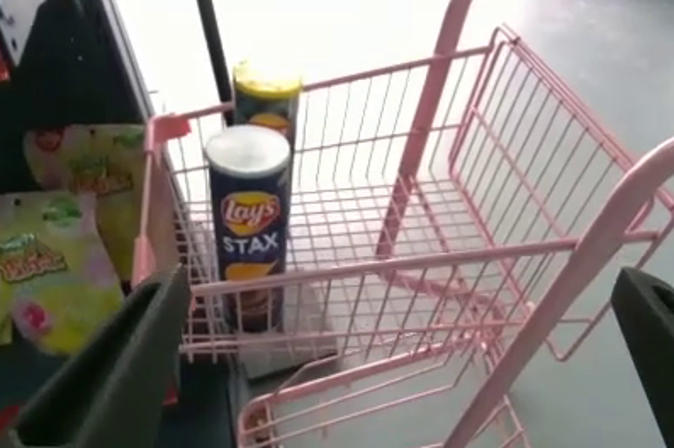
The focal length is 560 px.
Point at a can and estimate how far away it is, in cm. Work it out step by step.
Location: (265, 89)
Edge pixels: (234, 100), (298, 108)
Size in the image = √((298 − 234)² + (108 − 100)²) = 64 px
Actual size ≈ 6.3 cm
Depth = focal length × actual size ÷ size in the image = 560 × 6.3 ÷ 64 = 55.1 cm
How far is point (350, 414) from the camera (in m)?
1.219
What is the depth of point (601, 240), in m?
0.435
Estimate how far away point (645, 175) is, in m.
0.398
